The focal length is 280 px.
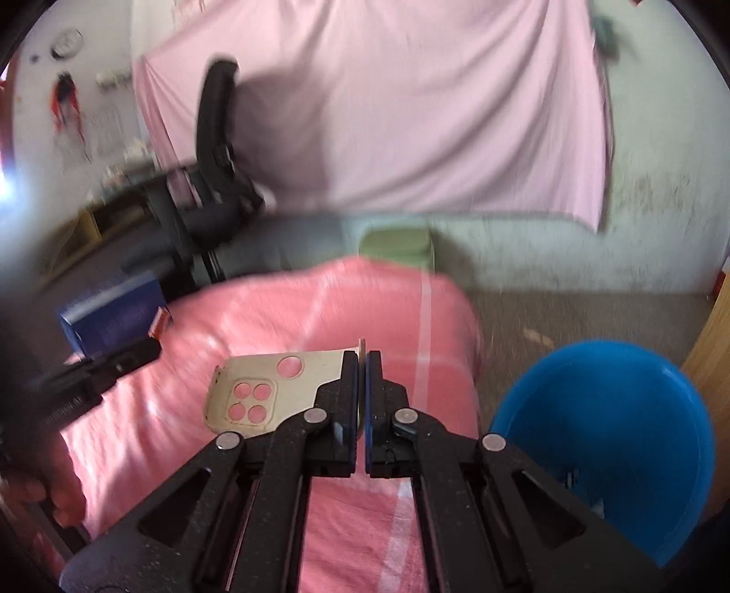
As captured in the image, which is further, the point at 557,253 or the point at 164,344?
the point at 557,253

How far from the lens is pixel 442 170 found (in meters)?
0.845

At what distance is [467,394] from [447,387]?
0.057ft

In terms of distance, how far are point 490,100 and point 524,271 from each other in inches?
26.68

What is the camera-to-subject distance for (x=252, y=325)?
273 mm

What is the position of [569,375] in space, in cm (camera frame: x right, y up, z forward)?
(22.3, -9.1, 22.9)

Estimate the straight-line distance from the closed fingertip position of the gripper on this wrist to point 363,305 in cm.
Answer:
14.0

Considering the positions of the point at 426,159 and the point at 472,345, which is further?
the point at 426,159

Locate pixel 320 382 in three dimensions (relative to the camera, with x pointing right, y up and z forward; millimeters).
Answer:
(-19, -43, 125)

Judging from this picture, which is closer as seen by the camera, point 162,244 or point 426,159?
point 162,244

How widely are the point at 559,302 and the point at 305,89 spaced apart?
4.192ft

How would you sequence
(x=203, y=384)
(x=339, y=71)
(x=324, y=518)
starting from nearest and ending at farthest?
(x=324, y=518)
(x=203, y=384)
(x=339, y=71)

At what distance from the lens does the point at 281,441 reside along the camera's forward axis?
65 mm

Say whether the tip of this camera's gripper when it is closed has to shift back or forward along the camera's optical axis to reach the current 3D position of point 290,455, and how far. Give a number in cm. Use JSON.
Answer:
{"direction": "back", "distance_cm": 6.9}

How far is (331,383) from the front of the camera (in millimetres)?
102

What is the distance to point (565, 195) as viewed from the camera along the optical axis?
2.514 ft

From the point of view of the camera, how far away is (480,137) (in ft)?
2.439

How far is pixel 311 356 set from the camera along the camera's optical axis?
0.448 feet

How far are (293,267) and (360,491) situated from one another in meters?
1.234

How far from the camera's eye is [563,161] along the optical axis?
700 millimetres

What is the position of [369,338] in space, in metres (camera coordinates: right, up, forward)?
(0.007, -0.040, 0.231)

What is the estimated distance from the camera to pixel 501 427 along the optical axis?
0.194 m

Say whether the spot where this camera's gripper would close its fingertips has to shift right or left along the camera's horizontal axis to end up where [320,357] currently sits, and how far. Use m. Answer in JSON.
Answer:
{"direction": "left", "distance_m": 0.021}

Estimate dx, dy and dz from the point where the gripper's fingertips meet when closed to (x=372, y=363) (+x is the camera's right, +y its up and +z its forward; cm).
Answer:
(0.3, 0.7, -1.9)

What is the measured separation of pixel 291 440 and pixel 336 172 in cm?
99.7

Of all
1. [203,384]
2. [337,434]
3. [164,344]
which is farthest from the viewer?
[164,344]

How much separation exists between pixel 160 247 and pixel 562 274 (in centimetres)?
146.5
